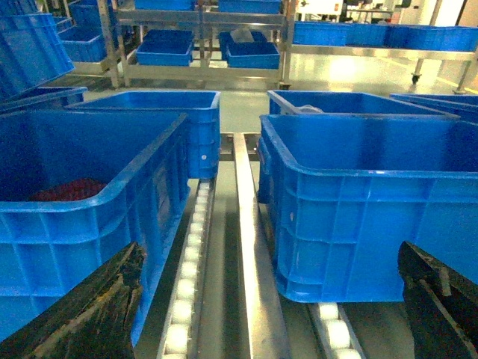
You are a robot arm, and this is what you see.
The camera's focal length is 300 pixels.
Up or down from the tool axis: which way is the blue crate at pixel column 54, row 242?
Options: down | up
down

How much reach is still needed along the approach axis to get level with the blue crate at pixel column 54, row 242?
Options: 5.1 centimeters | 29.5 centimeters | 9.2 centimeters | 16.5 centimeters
9.2 centimeters

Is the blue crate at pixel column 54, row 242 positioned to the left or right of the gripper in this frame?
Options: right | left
left

